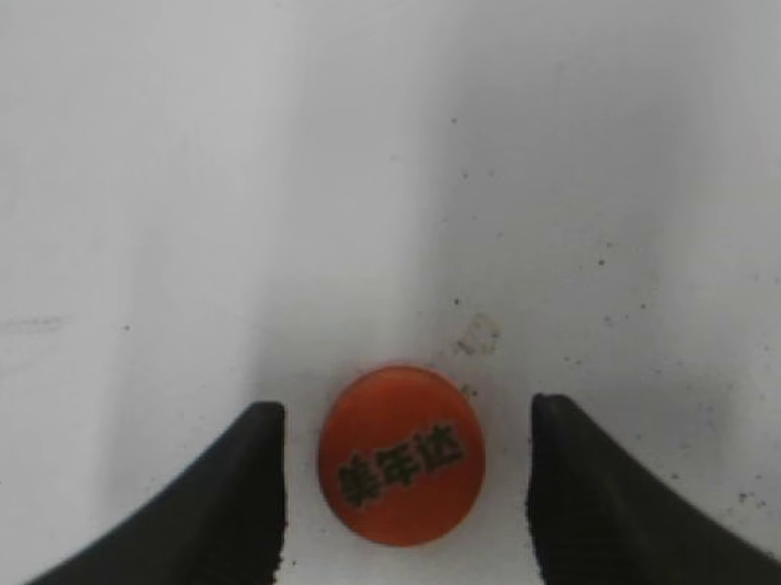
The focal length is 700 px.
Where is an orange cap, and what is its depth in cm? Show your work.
Position in the image: (401, 458)
Opposite edges: (401, 367), (401, 545)
Apparent size = 545 − 367 = 178 px
Real size ≈ 3.0 cm
Distance = focal length × real size / apparent size = 700 × 3.0 / 178 = 11.8 cm
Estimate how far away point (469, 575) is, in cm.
12.4
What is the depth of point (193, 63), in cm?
12.9
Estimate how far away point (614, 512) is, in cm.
8.3
